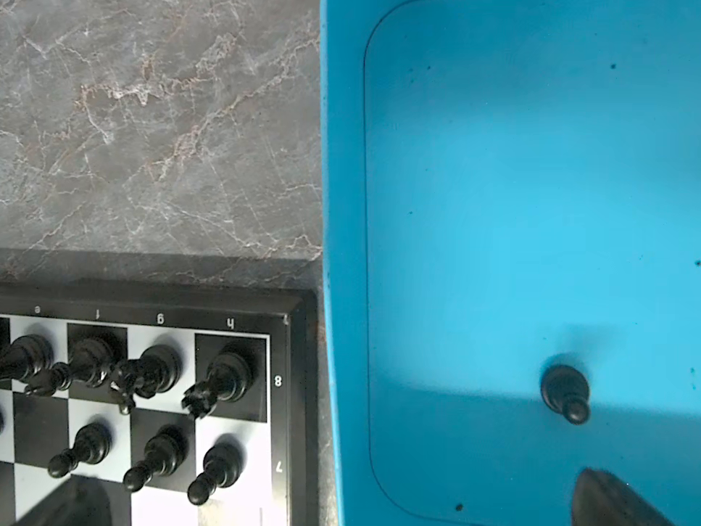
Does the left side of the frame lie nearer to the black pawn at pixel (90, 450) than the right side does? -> Yes
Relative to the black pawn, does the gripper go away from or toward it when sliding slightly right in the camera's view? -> Away from
